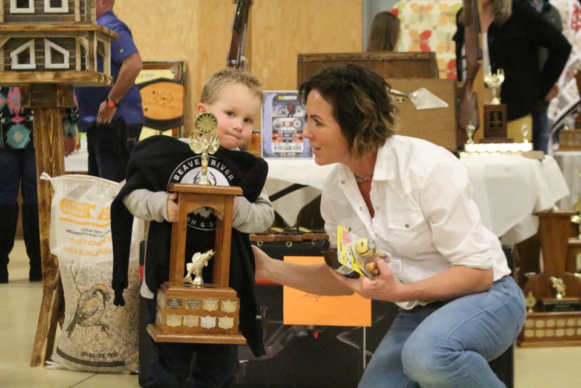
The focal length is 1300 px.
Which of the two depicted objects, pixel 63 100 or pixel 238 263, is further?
pixel 63 100

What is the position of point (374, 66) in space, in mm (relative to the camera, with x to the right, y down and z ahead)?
(357, -542, 5539)

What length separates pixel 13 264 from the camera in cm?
918

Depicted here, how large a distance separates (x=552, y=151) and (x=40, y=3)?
4.86 m

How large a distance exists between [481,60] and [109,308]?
2.40 metres

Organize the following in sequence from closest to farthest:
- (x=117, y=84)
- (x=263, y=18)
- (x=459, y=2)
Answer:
1. (x=117, y=84)
2. (x=263, y=18)
3. (x=459, y=2)

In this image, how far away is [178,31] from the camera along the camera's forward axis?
892 cm

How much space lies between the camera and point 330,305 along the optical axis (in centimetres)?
441

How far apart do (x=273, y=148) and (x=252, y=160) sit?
68.5 inches

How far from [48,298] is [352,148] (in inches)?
82.9

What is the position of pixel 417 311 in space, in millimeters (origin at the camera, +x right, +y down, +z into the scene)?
(344, 317, 3516)

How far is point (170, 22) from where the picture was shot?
8.92 m

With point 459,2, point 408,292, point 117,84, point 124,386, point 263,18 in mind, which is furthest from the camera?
point 459,2

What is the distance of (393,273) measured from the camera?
3.37m

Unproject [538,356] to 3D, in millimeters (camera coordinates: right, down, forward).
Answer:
(1010, 662, 5302)

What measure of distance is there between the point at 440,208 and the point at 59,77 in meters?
1.97

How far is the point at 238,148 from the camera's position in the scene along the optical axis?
4221 millimetres

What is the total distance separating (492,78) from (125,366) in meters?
2.16

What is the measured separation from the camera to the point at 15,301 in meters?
6.99

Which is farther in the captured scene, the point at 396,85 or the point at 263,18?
the point at 263,18

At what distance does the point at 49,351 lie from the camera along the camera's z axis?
505 centimetres

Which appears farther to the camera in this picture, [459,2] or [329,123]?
[459,2]

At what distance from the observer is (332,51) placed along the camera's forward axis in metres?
8.26
